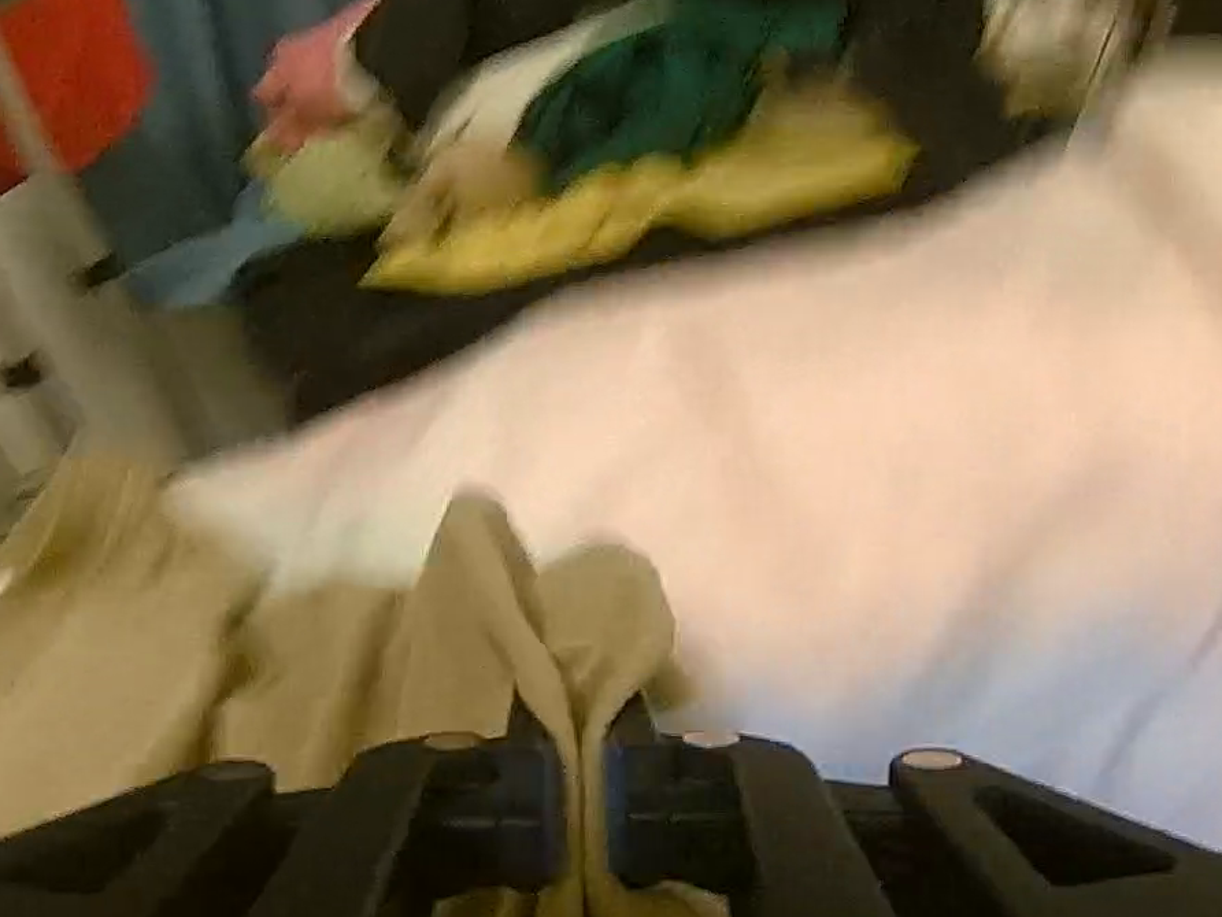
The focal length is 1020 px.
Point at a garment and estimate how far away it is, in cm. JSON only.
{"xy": [821, 148], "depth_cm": 76.9}
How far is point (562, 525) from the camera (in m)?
0.236
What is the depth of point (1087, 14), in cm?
81.7
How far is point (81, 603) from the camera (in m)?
0.230
